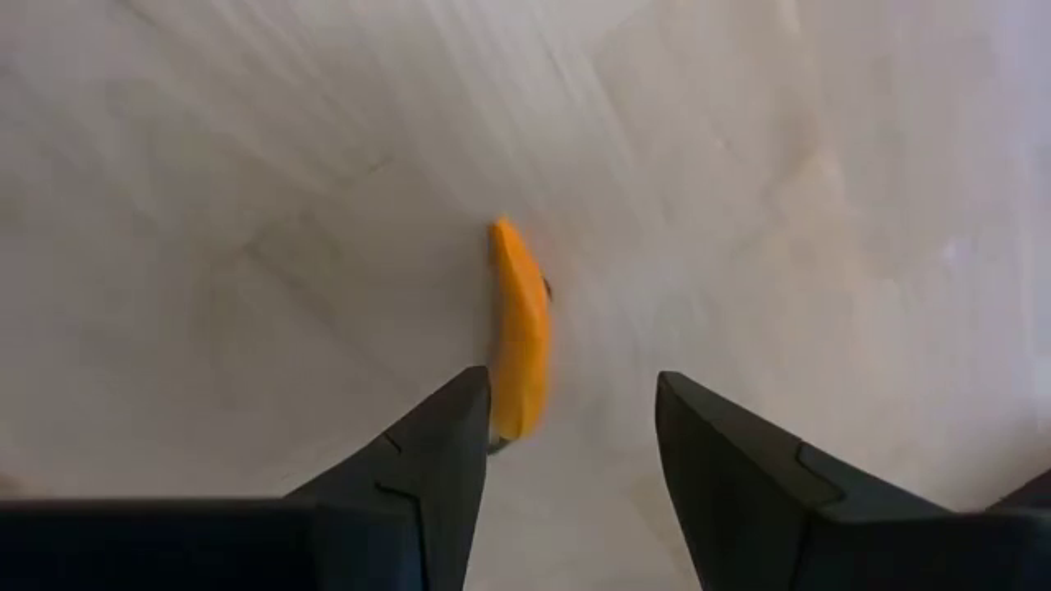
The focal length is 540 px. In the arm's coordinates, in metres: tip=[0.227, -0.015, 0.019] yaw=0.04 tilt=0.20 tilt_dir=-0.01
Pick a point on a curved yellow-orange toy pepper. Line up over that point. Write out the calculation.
Curved yellow-orange toy pepper: at (519, 366)
Spot straight below the gripper: (553, 340)
Offset right in the picture ≈ -0.008 m
Offset up in the picture ≈ -0.006 m
Picture right, in the arm's axes = (cos(yaw), sin(yaw)) = (cos(0.04), sin(0.04)) = (0.999, 0.040)
Picture up, in the arm's axes = (-sin(yaw), cos(yaw)) = (-0.040, 0.999)
Move = offset right × picture right + offset up × picture up = -0.008 × (0.999, 0.040) + (-0.006) × (-0.040, 0.999) = (-0.008, -0.006) m
Goal = tip + move = (0.227, -0.015) + (-0.008, -0.006) = (0.219, -0.021) m
Distance to move = √((-0.008)² + (-0.006)²) = 0.010 m
Lined up before the move (within 0.02 m)? 0.010 < 0.02, so yes
